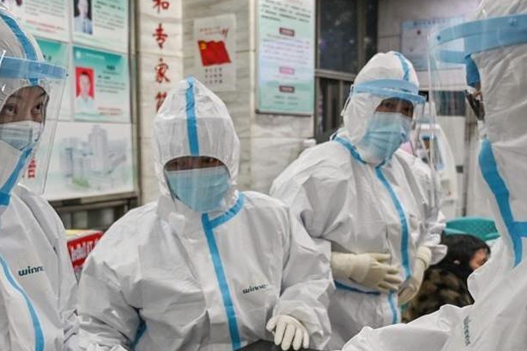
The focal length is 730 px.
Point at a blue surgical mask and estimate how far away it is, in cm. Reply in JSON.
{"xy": [200, 187], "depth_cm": 156.3}
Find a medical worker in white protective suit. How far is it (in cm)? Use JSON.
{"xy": [367, 201], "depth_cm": 212.6}
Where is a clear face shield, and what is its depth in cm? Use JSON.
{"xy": [516, 33], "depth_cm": 81.1}
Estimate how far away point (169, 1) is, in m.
2.931
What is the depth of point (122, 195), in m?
2.763
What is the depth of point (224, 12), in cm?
288.4
